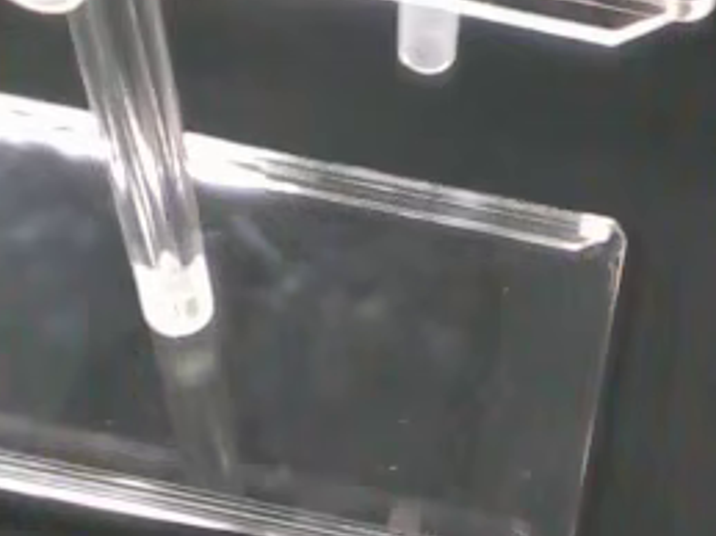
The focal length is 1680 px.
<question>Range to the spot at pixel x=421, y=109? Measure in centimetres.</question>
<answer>Approximately 43.7 centimetres.</answer>
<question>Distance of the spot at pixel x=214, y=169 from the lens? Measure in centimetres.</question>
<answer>I'd say 42.5 centimetres.</answer>
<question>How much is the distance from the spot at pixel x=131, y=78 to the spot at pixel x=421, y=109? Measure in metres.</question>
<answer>About 0.133 metres apart.</answer>
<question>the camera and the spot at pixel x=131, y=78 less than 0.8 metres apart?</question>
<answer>yes</answer>
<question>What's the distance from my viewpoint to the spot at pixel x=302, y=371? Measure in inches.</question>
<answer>Roughly 15.6 inches.</answer>
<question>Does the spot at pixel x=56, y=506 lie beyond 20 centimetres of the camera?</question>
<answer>yes</answer>
